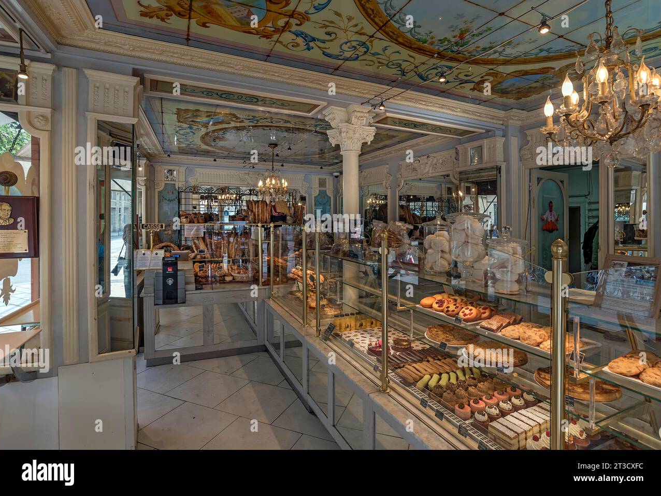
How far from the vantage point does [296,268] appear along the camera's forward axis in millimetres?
4526

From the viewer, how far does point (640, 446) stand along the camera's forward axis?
50.7 inches

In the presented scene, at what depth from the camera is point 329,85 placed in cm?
409

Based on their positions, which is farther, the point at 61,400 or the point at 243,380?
the point at 243,380

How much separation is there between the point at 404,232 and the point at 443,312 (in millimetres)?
947

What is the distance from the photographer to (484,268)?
75.9 inches

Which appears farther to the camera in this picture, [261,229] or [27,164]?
[261,229]

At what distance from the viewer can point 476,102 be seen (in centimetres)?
512

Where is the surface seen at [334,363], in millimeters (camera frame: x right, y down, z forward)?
(30, 881, 2648)

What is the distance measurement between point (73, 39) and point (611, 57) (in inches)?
163

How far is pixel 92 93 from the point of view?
2.85 metres

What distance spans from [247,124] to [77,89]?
3.75 metres

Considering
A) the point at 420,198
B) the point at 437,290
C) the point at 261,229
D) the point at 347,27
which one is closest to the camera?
the point at 437,290

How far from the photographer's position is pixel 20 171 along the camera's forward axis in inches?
101

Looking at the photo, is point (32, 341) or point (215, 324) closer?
point (32, 341)

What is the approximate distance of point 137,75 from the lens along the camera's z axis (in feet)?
11.0

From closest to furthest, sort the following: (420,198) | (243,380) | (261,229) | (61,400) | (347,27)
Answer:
(61,400) < (347,27) < (243,380) < (261,229) < (420,198)

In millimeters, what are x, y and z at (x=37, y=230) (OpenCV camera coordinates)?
(-2209, -132, 2635)

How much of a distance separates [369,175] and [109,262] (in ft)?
24.2

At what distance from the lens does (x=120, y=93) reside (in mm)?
2976

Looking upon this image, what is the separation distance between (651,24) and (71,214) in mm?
5450

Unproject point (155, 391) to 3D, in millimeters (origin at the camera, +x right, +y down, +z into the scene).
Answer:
(-1949, 1591, 3877)

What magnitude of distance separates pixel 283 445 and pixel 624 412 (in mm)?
2370
